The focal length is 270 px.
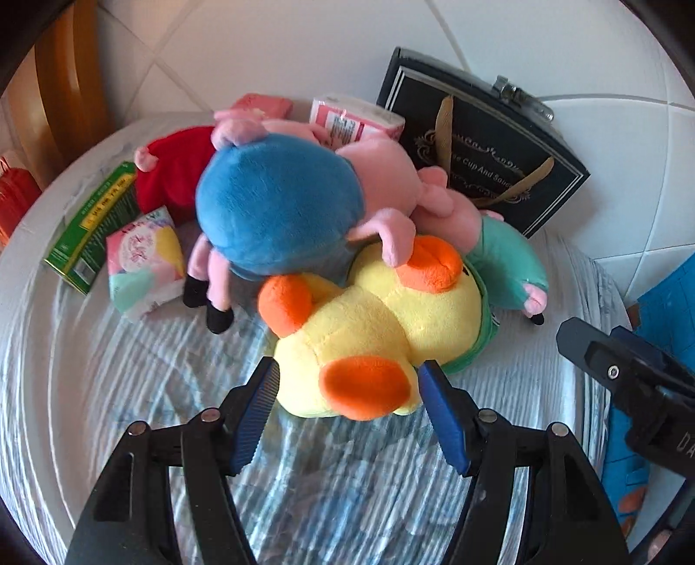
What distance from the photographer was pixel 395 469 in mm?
180

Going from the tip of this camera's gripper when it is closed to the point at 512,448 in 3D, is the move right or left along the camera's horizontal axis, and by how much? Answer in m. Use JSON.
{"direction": "right", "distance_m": 0.047}

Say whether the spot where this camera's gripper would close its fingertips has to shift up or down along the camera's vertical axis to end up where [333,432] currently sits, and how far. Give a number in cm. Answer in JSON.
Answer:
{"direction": "down", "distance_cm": 7.2}

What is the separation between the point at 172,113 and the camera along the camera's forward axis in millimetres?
342

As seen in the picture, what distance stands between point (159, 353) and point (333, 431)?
15.6cm

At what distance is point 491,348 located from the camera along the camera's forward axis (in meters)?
0.251

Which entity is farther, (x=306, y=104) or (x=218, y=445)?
(x=306, y=104)

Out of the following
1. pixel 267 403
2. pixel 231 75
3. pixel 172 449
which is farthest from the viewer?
pixel 231 75

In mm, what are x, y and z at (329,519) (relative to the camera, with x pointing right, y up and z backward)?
(-13, -173, -150)

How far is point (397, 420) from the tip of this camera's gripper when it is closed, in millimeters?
107

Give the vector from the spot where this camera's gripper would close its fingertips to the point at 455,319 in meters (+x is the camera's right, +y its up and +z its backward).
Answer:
(0.071, 0.018, -0.032)

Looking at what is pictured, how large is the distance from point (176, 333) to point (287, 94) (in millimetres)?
362

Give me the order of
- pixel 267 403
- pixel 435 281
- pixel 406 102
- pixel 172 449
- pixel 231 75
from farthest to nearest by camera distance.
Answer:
pixel 231 75
pixel 406 102
pixel 435 281
pixel 267 403
pixel 172 449

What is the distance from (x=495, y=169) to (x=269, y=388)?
0.290m

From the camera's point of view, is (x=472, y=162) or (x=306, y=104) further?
(x=306, y=104)

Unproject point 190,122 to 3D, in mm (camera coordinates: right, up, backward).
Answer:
(-265, 291, -332)

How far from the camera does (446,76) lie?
173 millimetres

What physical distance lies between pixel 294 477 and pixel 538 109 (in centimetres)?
47.6

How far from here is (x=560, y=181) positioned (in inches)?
8.55

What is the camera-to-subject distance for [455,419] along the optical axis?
0.242 ft

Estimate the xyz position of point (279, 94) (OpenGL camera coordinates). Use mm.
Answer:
(-102, 303, -319)

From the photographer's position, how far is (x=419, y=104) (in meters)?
0.203

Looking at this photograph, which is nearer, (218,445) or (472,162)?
(218,445)

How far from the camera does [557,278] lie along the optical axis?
33.9 centimetres

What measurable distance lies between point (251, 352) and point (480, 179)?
287 millimetres

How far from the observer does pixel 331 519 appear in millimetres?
151

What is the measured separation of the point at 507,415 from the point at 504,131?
0.939 feet
